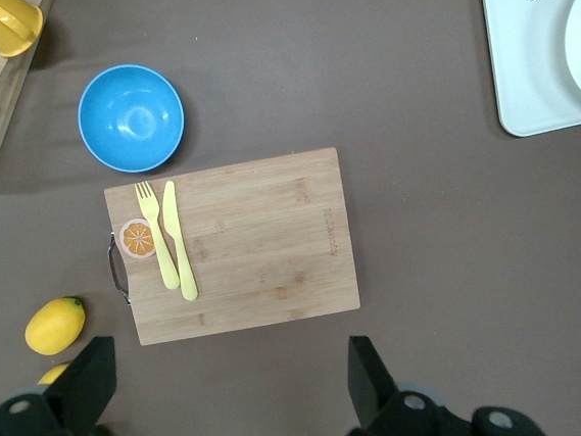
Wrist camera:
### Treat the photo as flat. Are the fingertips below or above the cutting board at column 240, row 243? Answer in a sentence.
In the photo, the fingertips are below the cutting board at column 240, row 243.

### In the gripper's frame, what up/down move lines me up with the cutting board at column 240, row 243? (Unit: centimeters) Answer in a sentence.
The gripper should go 4.1 cm down.

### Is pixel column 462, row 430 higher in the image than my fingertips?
No.

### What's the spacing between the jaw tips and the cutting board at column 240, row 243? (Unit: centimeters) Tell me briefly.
About 39.8 cm from the cutting board at column 240, row 243.

